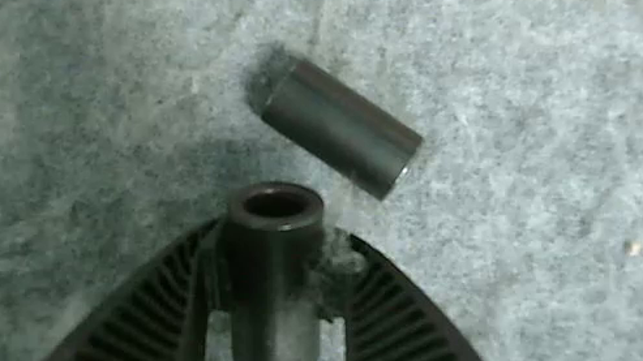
the dark matte cylindrical metal sleeve at pixel column 321, row 114 width (real) ... 16 millimetres
the dark matte cylindrical metal sleeve at pixel column 321, row 114 len ... 32 millimetres
the dark matte cylindrical metal sleeve at pixel column 321, row 114 depth estimate ... 126 millimetres
